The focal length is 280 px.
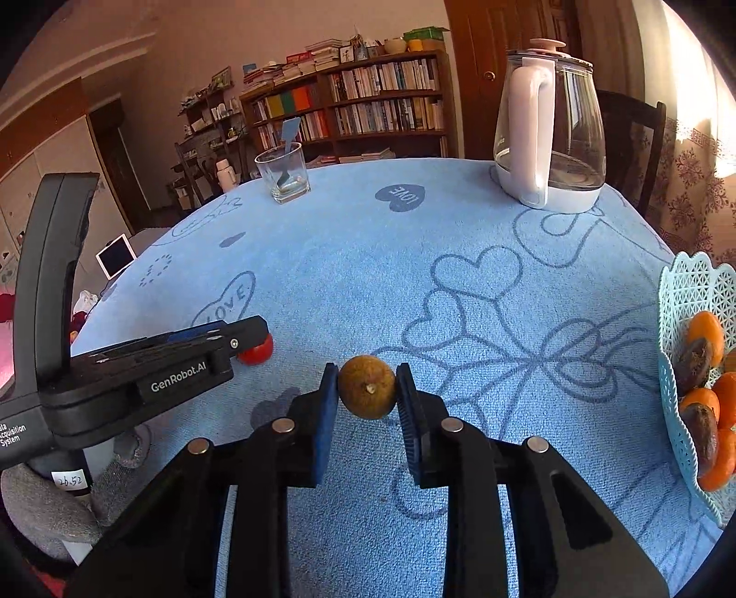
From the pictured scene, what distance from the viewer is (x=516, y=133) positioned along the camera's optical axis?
0.630 feet

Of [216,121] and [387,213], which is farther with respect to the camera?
[216,121]

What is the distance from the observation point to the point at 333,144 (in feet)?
5.950

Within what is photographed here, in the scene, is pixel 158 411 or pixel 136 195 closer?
pixel 158 411

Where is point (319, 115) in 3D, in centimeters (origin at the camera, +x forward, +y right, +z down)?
(171.2, -32.7, -134.6)

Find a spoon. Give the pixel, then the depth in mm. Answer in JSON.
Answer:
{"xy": [283, 176], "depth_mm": 372}

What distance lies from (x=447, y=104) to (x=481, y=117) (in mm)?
267

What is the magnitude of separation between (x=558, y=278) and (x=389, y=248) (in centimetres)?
14.8

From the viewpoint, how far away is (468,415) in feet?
0.437

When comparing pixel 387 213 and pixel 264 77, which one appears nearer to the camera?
pixel 387 213

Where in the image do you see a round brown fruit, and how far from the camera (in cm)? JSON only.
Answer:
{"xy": [367, 387], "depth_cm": 10.7}

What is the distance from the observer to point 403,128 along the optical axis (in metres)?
1.554

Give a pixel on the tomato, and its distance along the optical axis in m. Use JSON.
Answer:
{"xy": [255, 352], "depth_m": 0.175}

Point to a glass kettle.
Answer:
[550,133]

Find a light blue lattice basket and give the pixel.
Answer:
[681,330]

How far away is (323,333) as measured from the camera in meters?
0.196

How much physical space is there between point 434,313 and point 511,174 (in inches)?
6.73

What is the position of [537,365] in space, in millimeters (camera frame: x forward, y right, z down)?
(142, 102, 38)

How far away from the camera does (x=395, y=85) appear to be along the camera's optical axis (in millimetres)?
1360

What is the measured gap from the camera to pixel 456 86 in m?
1.331

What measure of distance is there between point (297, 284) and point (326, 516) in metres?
0.181

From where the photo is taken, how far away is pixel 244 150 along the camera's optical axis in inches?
79.46
